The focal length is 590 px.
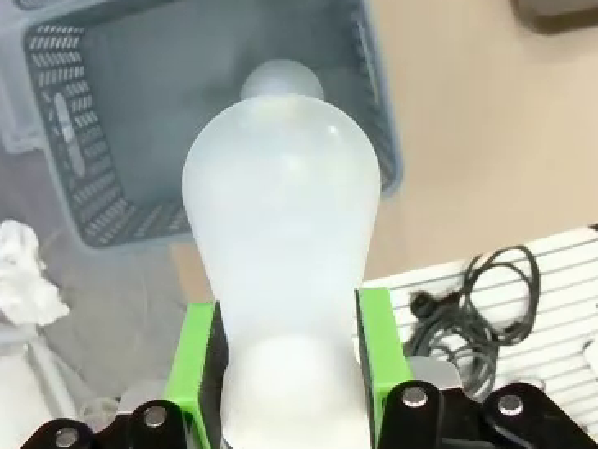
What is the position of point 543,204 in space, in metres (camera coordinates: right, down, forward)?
(0.274, -0.018, 0.631)

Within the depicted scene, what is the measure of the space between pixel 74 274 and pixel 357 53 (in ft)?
4.43

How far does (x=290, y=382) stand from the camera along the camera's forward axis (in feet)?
0.44

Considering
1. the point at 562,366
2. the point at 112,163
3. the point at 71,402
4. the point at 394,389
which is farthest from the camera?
the point at 71,402

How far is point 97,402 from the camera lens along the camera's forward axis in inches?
71.12

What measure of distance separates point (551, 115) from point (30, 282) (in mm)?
1490

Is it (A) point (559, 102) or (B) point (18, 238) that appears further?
(B) point (18, 238)

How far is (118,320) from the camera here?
171.7 cm

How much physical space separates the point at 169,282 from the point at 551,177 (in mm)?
1243

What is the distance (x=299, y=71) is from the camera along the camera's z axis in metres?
0.56

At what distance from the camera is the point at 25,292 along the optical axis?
1619 mm

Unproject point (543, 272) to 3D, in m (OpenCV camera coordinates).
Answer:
(0.347, 0.073, 0.798)

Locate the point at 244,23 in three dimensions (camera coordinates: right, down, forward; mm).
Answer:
(-53, -202, 575)

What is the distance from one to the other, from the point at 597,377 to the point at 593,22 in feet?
1.75

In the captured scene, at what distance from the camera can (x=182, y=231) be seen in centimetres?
53.0

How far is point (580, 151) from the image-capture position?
60.9 cm

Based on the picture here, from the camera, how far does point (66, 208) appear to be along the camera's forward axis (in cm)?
51.7

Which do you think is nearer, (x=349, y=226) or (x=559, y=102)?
(x=349, y=226)

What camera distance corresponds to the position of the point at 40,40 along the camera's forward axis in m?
0.50

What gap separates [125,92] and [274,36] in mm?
169

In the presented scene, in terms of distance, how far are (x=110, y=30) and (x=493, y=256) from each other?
555 mm

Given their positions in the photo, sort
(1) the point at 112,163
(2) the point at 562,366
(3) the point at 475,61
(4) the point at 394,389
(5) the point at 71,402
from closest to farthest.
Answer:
(4) the point at 394,389, (3) the point at 475,61, (1) the point at 112,163, (2) the point at 562,366, (5) the point at 71,402

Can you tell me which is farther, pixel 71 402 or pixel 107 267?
pixel 71 402
